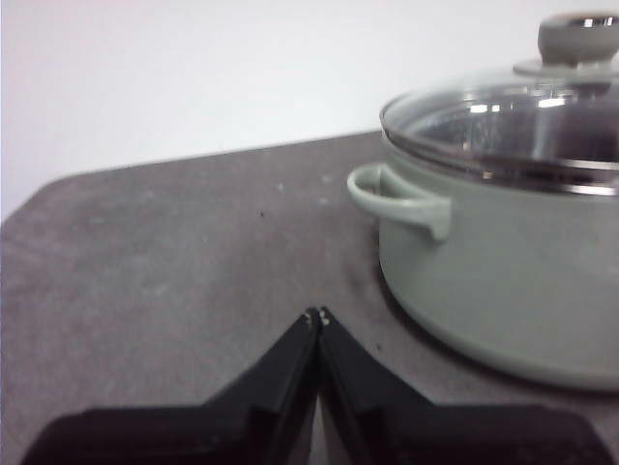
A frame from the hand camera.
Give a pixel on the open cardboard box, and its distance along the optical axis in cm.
I don't see an open cardboard box.
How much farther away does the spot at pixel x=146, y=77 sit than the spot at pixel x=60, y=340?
~34.3 cm.
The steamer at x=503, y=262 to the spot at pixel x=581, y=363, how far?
~6.6 cm.
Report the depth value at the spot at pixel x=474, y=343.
~25.5 cm.
